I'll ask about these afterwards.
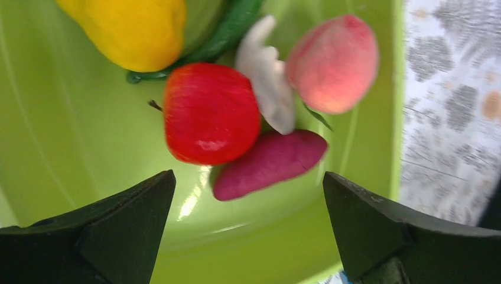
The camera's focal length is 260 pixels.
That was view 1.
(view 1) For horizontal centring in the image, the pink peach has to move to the left.
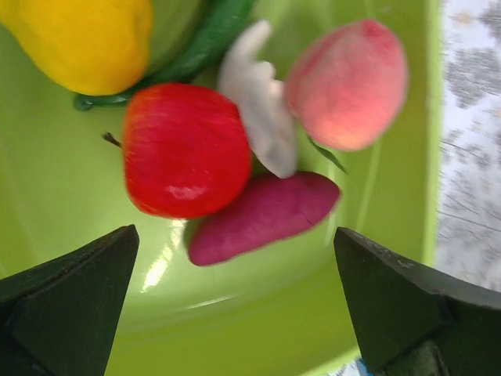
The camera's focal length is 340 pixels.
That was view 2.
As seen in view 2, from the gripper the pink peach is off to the right.
